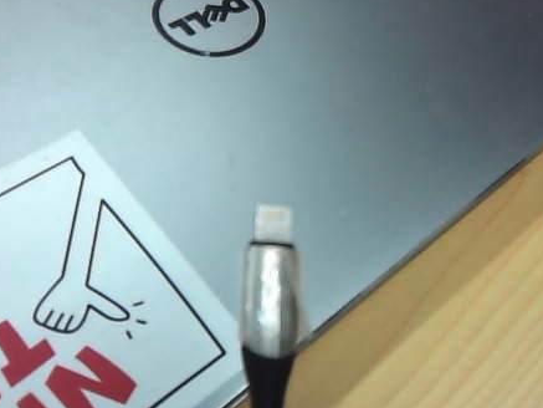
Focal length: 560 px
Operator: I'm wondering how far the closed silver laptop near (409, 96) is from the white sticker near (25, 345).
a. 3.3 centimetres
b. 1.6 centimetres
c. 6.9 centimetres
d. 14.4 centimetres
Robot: d
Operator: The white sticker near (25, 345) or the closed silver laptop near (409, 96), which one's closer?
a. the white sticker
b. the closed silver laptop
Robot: a
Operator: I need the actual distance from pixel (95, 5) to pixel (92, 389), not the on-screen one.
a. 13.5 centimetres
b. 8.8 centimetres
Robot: a
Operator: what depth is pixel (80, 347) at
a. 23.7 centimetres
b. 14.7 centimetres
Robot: b
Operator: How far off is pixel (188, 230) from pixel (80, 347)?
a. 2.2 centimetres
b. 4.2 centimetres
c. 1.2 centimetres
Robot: b
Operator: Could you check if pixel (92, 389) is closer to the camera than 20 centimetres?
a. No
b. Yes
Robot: b
